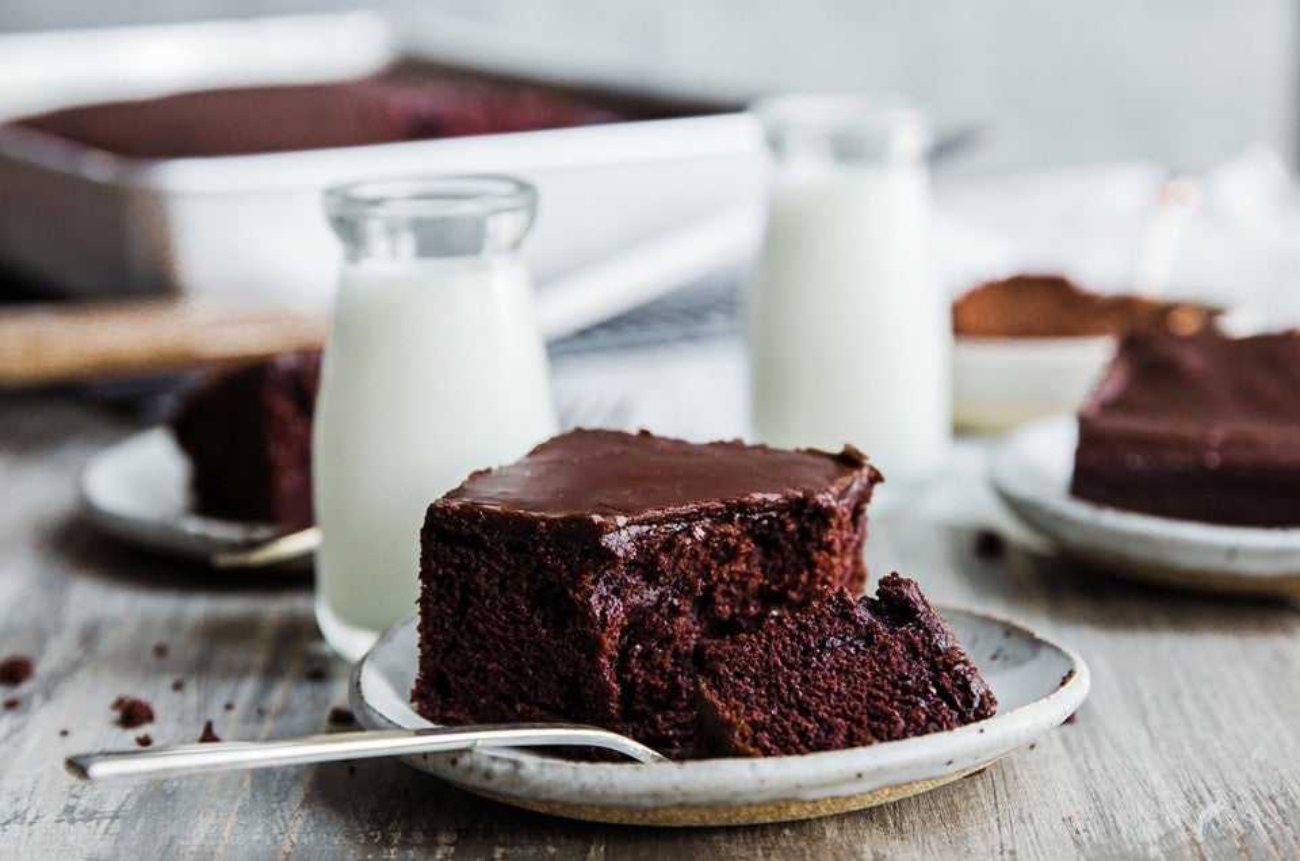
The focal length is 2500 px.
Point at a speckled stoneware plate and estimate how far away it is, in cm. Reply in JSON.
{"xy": [752, 783], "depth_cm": 50.6}
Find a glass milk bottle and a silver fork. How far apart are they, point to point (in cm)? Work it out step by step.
Glass milk bottle: pixel (419, 379), depth ≈ 63.0 cm
Silver fork: pixel (347, 747), depth ≈ 51.7 cm
Offset across the image ≈ 7.9 cm
Depth offset = 63.0 - 51.7 = 11.3 cm
Distance = √(offset across the image² + depth offset²) = √(7.9² + 11.3²) = 13.8 cm
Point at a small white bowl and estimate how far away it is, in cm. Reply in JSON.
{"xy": [1023, 378], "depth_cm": 86.3}
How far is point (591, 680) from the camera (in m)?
0.555
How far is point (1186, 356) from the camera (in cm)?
74.5
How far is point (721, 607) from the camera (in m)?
0.576
